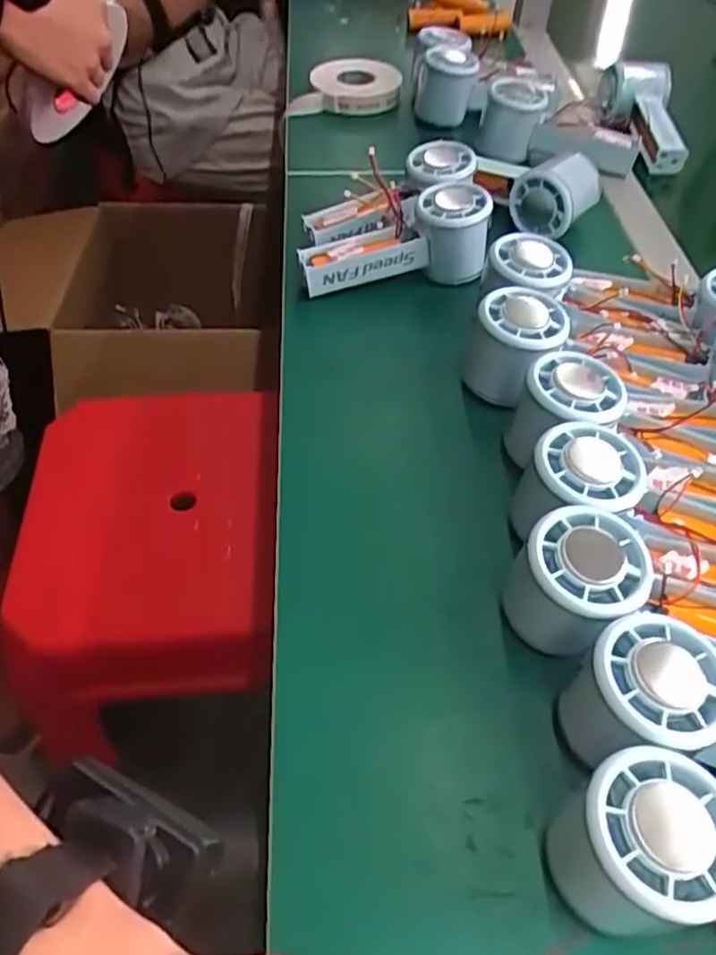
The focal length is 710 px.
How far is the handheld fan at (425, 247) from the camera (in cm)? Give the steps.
Opposite edges: (296, 252), (487, 235)
True size ≈ 14.8 cm
Size in pixels = √((487 − 296)² + (252 − 235)²) = 192 px
Distance = focal length × true size ÷ size in pixels = 710 × 14.8 ÷ 192 = 54.7 cm
